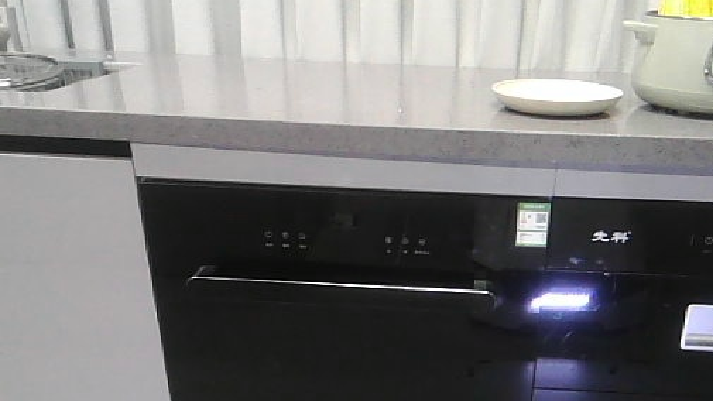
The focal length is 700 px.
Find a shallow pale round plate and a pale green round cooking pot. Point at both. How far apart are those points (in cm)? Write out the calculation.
Shallow pale round plate: at (538, 96), depth ≈ 103.9 cm
Pale green round cooking pot: at (710, 67), depth ≈ 96.5 cm
Gap across the image ≈ 22.4 cm
Depth gap = 103.9 - 96.5 = 7.4 cm
Total distance = √(gap across the image² + depth gap²) = √(22.4² + 7.4²) = 23.6 cm
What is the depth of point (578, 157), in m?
0.935
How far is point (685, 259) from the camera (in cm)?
98.8
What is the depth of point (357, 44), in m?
1.521
